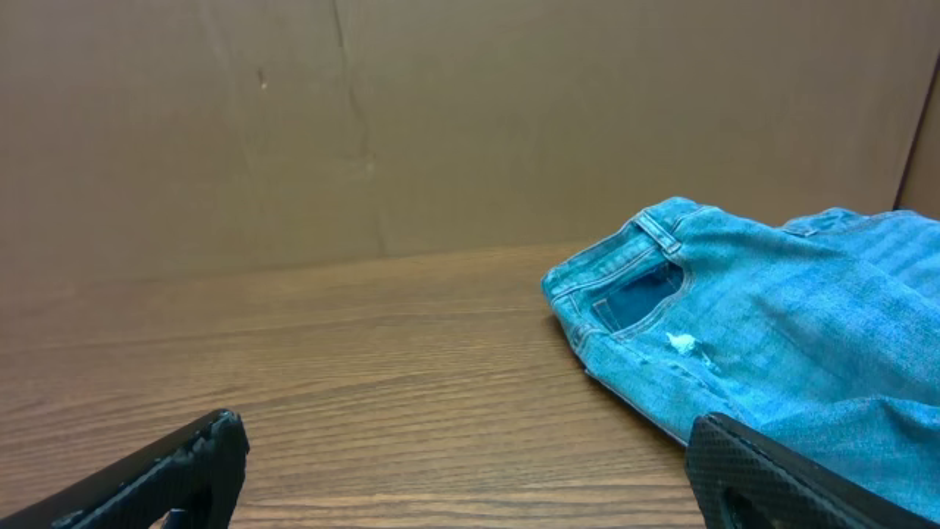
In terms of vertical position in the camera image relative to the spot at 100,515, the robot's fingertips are further up.
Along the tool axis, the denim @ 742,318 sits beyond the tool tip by 8.4 inches.
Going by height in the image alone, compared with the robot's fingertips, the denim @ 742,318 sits higher.
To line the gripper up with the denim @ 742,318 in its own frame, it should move 7.5 inches to the right and 3.9 inches down.
